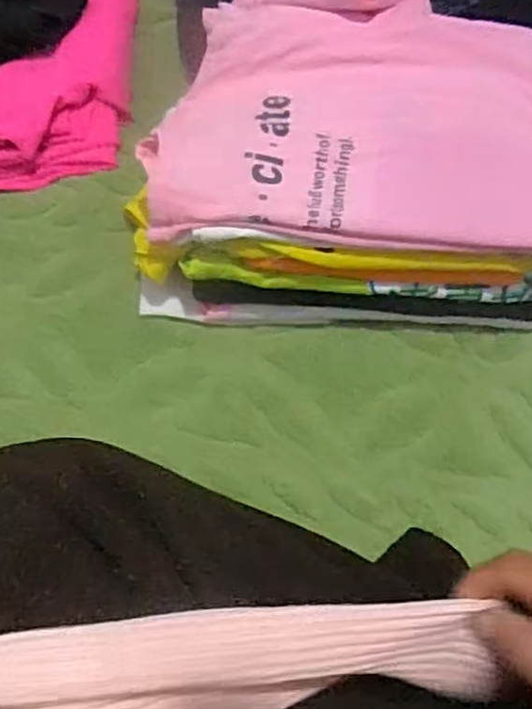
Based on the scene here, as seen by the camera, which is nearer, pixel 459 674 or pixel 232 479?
pixel 459 674

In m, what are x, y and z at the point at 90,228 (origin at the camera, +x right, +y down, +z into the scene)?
(-0.141, -0.101, 0.560)

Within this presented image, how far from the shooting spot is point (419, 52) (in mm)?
495

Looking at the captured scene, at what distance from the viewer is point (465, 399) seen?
47.8 centimetres

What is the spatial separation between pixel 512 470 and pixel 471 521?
1.85 inches

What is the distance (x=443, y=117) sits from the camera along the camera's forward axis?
18.80 inches

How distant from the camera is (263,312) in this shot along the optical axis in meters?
0.509

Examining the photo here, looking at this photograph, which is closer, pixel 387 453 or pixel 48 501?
pixel 48 501

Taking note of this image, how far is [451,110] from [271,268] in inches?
6.66

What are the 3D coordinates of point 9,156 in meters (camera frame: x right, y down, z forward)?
(-0.207, -0.160, 0.566)

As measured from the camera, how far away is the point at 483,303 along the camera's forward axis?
47.2cm

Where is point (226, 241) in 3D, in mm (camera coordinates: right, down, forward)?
(-26, -74, 451)

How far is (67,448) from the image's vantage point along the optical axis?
0.355m

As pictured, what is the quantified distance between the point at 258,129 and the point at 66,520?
0.912 ft

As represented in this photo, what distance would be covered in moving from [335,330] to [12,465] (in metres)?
0.253

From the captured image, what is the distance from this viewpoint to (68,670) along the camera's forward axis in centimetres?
26.7

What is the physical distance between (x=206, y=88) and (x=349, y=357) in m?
0.219

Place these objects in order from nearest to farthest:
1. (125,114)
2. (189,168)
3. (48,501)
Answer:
(48,501)
(189,168)
(125,114)

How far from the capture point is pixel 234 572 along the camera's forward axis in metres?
0.382

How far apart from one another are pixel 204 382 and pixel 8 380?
0.463ft

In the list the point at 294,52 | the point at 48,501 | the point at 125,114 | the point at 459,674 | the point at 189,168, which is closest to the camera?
the point at 459,674

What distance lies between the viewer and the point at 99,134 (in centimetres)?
59.4

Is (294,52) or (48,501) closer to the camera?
(48,501)
